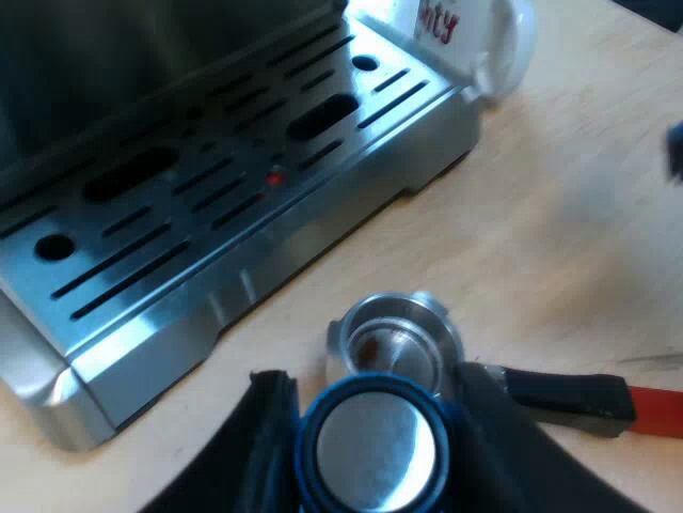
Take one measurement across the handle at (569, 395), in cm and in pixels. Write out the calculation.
Real size ≈ 2.5 cm
Opposite edges: (567, 425), (571, 375)
Size in pixels = sqrt((571 - 567)^2 + (425 - 375)^2) = 50 px
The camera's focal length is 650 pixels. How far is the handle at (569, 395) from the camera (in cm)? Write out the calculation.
Depth = focal length * real size / size in pixels = 650 * 2.5 / 50 = 32.5 cm
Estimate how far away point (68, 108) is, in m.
0.34
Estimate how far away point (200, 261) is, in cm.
32.0
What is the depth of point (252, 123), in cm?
38.1
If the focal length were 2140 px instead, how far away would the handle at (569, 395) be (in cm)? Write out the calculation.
Depth = focal length * real size / size in pixels = 2140 * 2.5 / 50 = 107.0 cm
